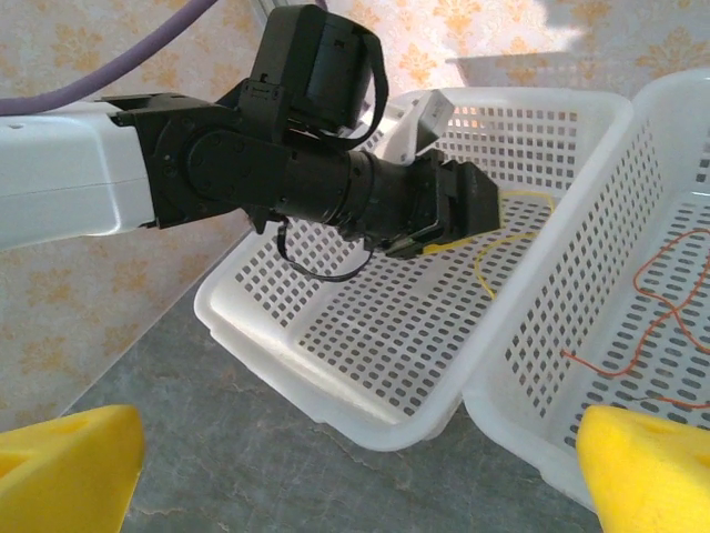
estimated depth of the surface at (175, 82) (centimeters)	57.6
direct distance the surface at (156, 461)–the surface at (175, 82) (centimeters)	46.4
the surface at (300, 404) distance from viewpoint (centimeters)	27.6
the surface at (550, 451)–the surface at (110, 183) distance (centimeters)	24.4
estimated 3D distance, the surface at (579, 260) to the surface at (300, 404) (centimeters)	21.8
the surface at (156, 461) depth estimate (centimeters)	41.9
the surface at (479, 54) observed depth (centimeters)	49.7
